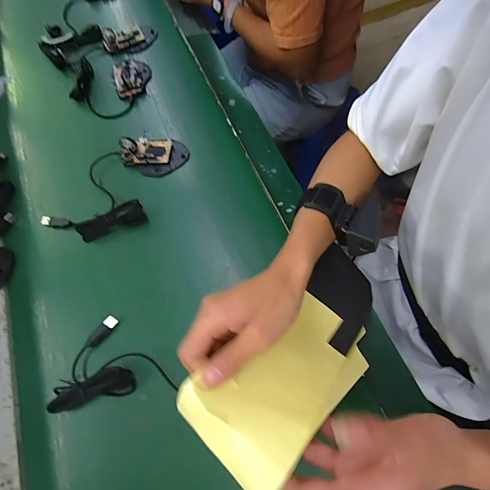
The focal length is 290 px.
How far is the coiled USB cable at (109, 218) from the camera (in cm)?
44.8
